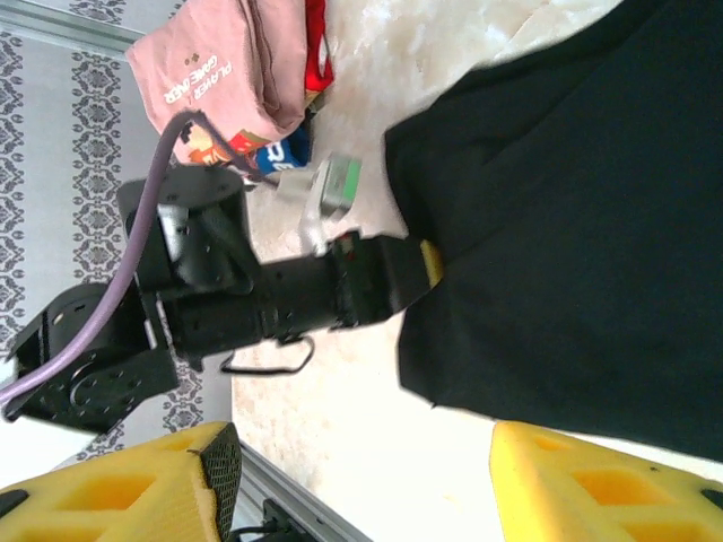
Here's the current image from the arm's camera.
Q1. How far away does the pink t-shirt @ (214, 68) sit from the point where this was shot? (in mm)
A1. 526 mm

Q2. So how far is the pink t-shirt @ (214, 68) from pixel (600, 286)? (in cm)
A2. 48.6 cm

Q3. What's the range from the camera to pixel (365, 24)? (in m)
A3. 0.456 m

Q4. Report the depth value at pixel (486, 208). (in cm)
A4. 32.7 cm

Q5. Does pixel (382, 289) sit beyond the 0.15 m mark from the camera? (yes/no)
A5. yes

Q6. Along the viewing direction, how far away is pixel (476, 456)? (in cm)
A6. 34.3 cm

